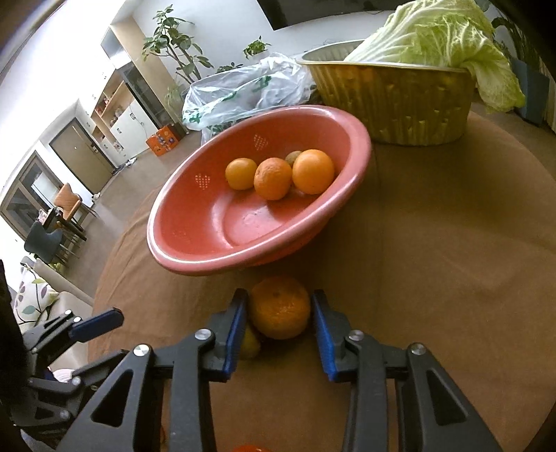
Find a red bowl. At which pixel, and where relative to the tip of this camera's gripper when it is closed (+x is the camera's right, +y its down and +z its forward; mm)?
(195, 257), offset (-47, -27, -18)

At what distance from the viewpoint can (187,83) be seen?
6.351 feet

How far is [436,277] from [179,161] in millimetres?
2537

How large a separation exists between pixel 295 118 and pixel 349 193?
13.8 centimetres

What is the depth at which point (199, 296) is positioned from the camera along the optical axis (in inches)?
6.69

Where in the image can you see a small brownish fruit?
(293, 157)

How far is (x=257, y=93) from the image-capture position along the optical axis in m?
0.208

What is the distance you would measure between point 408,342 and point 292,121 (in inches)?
8.51

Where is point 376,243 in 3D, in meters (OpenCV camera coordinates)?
(0.068, 0.002, 0.138)

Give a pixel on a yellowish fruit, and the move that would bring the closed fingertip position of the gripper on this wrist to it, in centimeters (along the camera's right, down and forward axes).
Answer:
(250, 344), offset (-1.7, 2.2, -2.0)

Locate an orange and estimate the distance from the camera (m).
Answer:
(280, 308), 0.108 m

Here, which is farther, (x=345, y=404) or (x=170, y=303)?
(x=170, y=303)

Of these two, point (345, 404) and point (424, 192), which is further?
point (424, 192)

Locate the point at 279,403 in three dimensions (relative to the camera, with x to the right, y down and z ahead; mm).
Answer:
(0, 97, 100)

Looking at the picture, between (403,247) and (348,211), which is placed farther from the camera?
(348,211)

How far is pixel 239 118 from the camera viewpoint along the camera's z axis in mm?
216

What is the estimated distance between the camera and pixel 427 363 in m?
0.056

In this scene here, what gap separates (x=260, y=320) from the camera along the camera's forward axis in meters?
0.109

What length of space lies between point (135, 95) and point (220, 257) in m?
3.554

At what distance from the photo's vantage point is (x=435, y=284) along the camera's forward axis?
0.105 m

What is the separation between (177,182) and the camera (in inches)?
7.85
